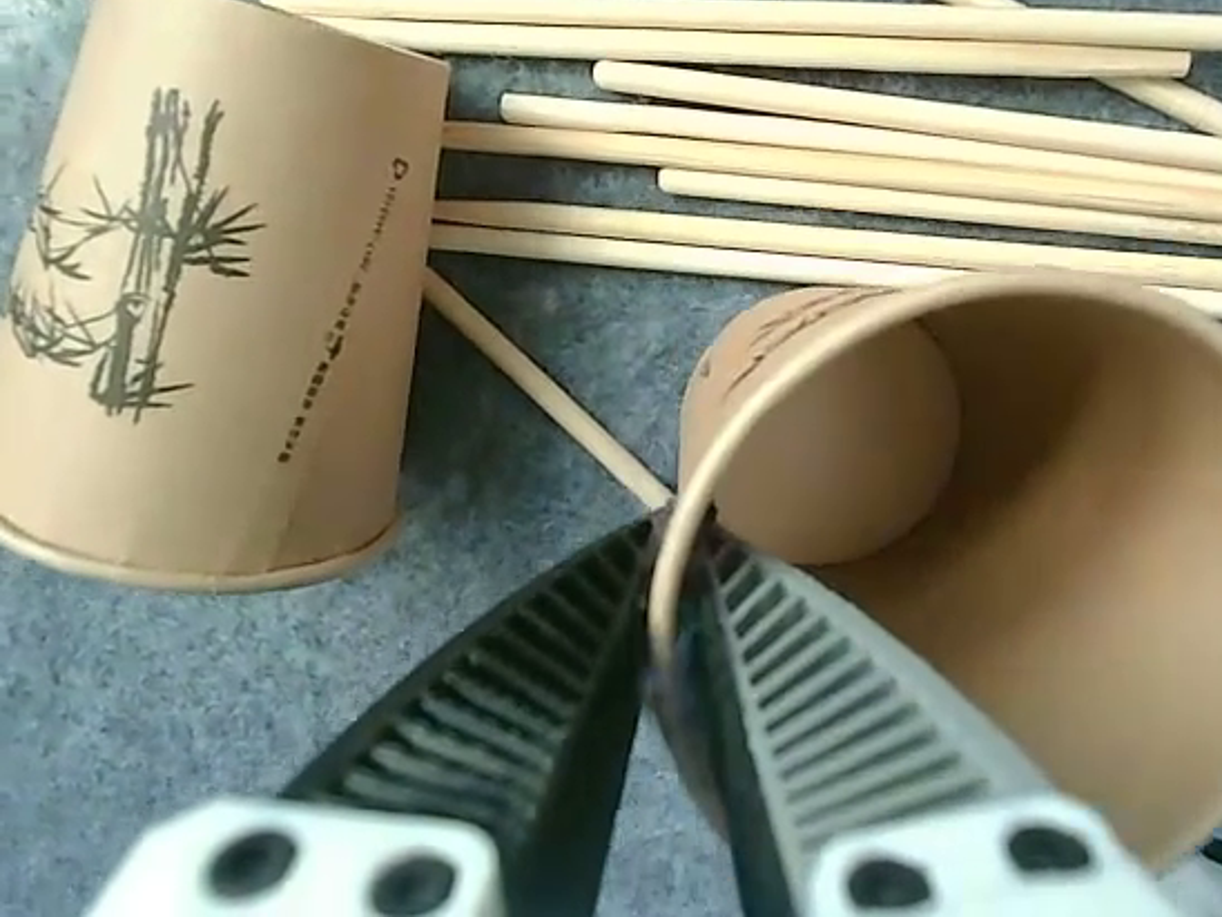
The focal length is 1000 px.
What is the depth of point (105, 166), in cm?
14.4
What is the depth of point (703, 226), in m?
0.190
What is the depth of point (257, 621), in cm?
23.4
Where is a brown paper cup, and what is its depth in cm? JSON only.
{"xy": [210, 326], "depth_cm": 14.8}
